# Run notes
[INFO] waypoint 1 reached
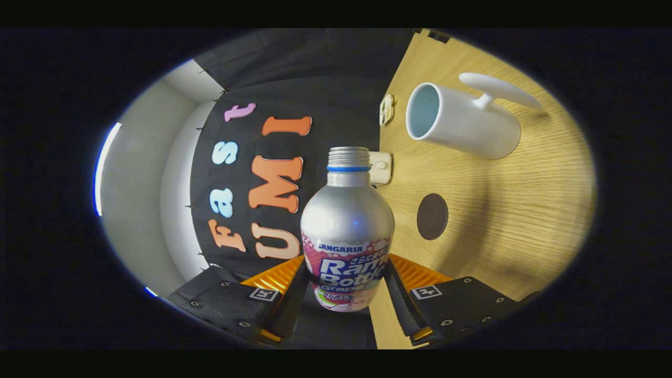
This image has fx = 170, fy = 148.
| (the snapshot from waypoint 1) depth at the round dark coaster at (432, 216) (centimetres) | 27.5 |
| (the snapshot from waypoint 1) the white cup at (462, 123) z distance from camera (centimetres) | 10.6 |
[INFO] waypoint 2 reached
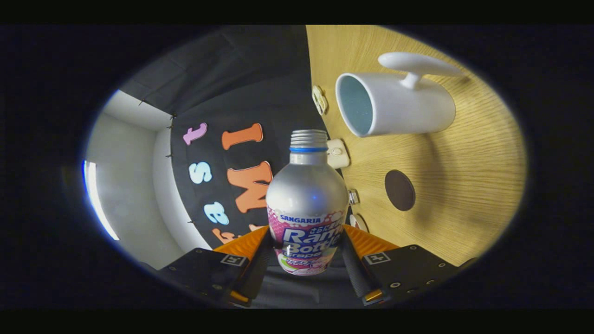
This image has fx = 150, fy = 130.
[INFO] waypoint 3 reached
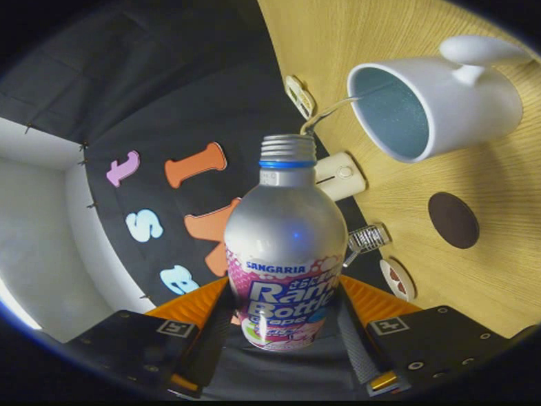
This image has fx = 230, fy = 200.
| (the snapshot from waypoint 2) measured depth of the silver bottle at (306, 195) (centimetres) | 9.4 |
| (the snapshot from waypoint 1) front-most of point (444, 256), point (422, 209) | point (444, 256) |
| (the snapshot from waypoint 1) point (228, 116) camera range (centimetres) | 82.1 |
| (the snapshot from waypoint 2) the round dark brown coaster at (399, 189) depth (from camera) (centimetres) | 25.3 |
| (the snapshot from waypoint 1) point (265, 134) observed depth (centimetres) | 82.5 |
